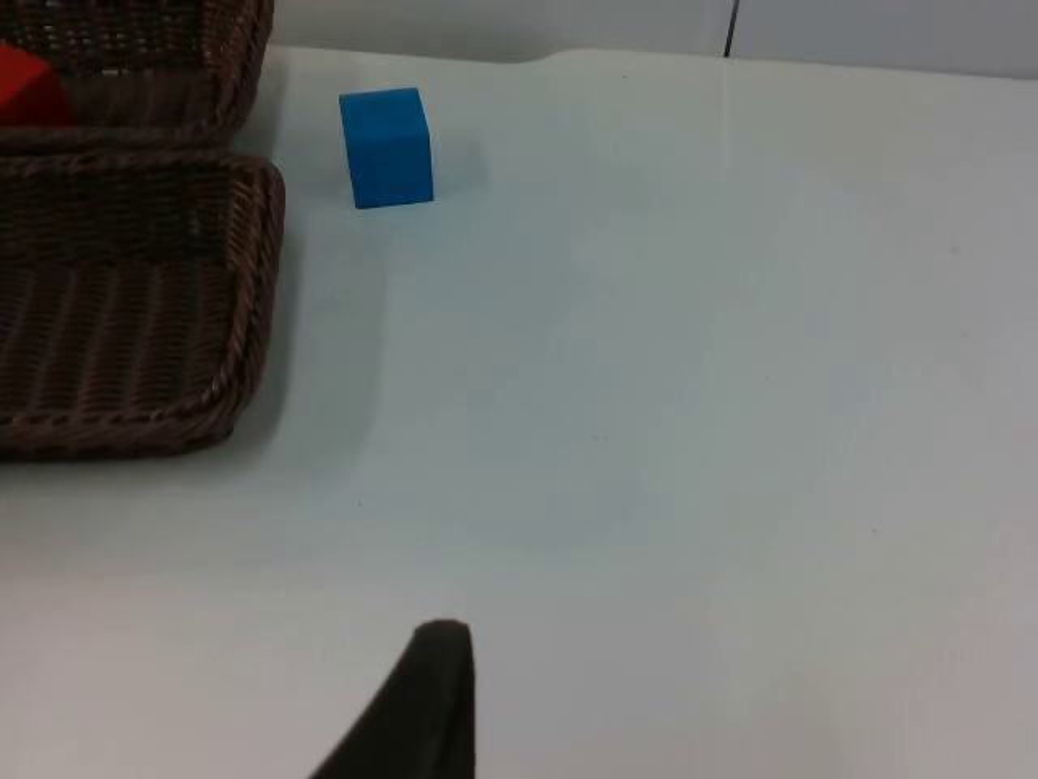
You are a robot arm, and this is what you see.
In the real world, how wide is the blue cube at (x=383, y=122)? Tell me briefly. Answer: Edge to edge, the blue cube at (x=383, y=122) spans 5 centimeters.
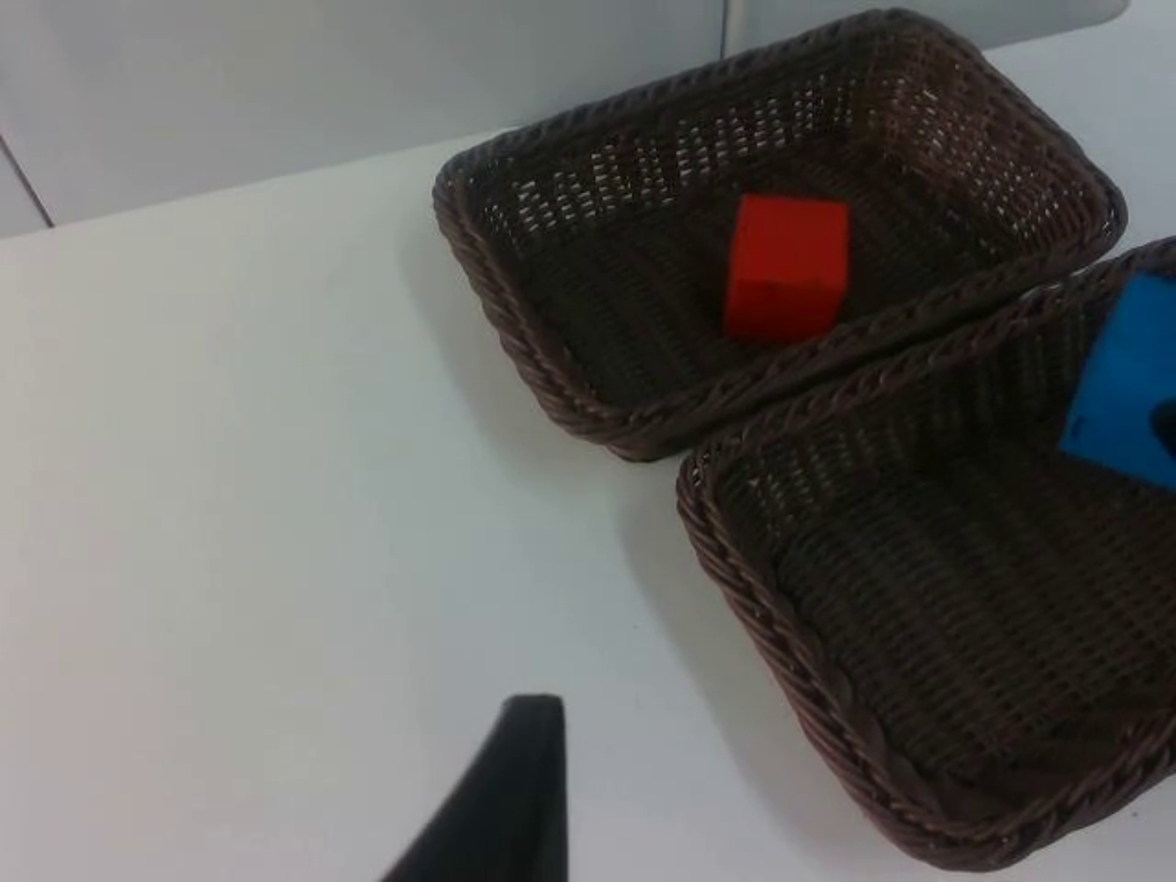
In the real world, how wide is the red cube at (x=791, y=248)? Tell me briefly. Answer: Edge to edge, the red cube at (x=791, y=248) spans 5 centimeters.
